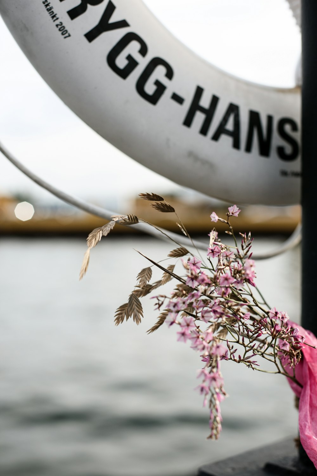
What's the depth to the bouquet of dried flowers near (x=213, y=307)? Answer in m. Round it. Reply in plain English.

It's roughly 0.73m from the lens.

